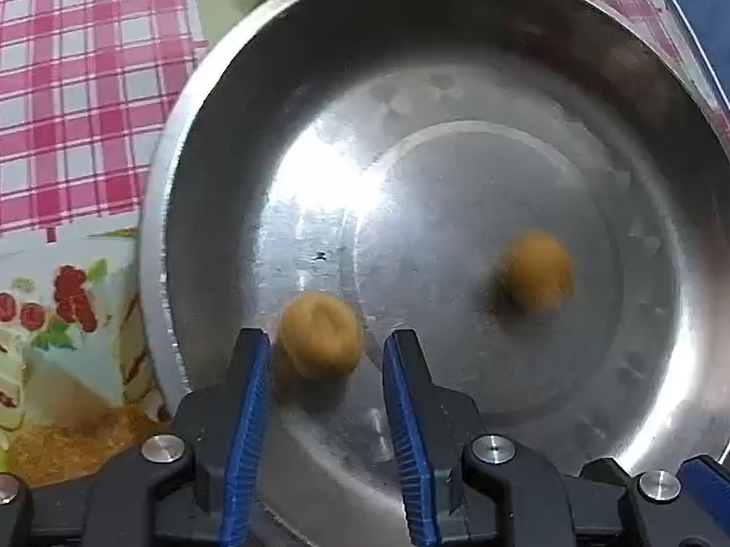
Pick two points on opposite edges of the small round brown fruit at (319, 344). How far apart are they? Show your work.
Real size ≈ 2.5 cm
Edge pixels: (319, 293), (319, 378)
Apparent size = 378 − 293 = 85 px
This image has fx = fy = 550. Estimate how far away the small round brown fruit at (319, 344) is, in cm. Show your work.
Depth = focal length × real size ÷ apparent size = 550 × 2.5 ÷ 85 = 16.2 cm
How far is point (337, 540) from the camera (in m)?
0.13
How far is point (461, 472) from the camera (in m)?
0.07
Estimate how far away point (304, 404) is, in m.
0.16
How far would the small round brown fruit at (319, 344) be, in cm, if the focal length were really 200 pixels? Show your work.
Depth = focal length × real size ÷ apparent size = 200 × 2.5 ÷ 85 = 5.9 cm
